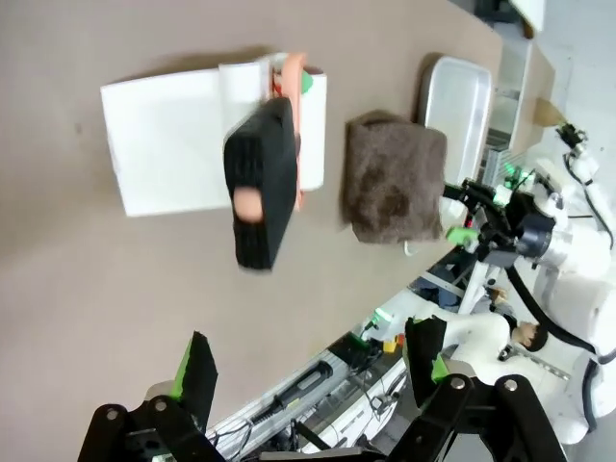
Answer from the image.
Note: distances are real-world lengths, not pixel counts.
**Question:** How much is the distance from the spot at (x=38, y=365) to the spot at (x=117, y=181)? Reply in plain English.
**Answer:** The estimated distance from the spot at (x=117, y=181) to the spot at (x=38, y=365) is 17.6 centimetres.

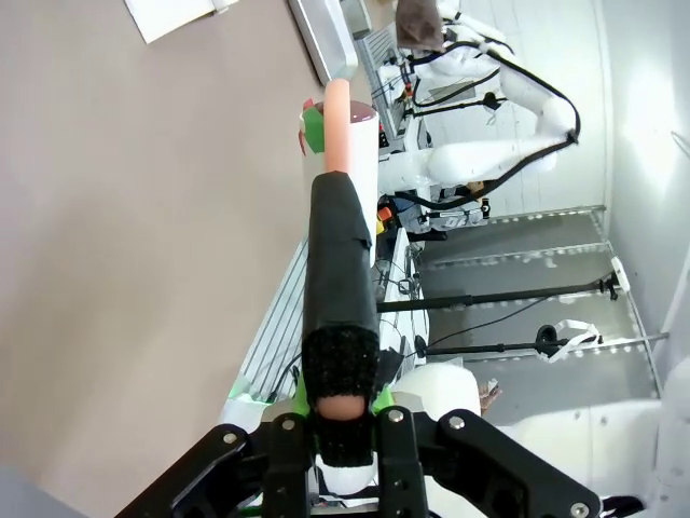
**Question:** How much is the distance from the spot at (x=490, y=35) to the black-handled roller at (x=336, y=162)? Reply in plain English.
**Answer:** The estimated distance from the black-handled roller at (x=336, y=162) to the spot at (x=490, y=35) is 210.7 centimetres.

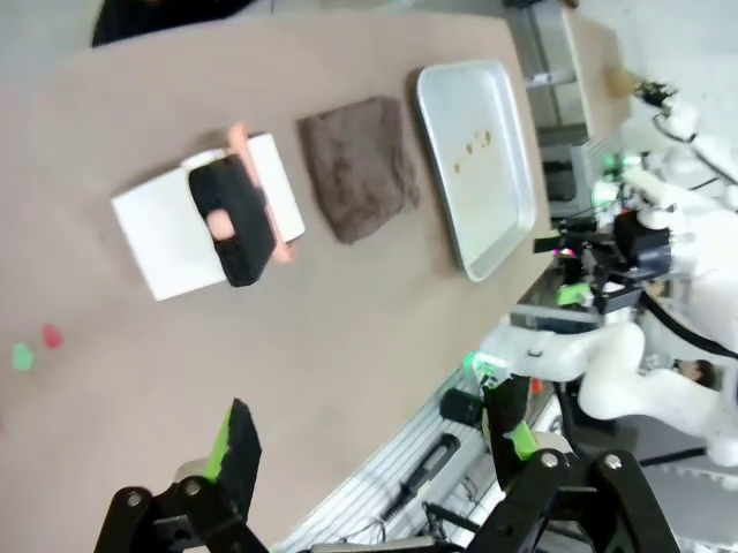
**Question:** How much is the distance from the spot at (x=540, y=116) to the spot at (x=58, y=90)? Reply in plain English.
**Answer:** The estimated distance from the spot at (x=58, y=90) to the spot at (x=540, y=116) is 346.7 centimetres.

